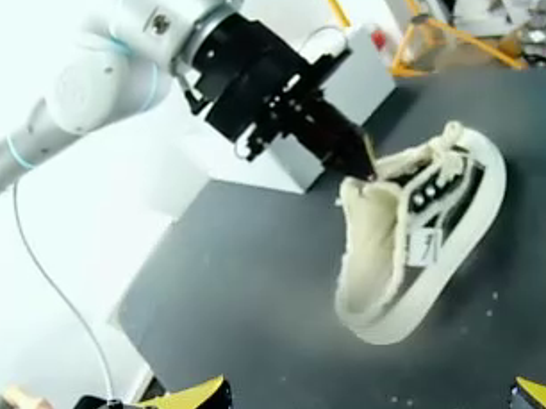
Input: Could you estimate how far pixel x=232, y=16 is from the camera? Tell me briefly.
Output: I'd say 0.29 metres.
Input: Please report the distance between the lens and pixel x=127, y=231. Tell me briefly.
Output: Roughly 1.62 metres.
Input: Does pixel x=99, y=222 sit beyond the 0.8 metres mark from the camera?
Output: yes
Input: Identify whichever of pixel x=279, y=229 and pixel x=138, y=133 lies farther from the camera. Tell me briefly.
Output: Looks like pixel x=138, y=133.
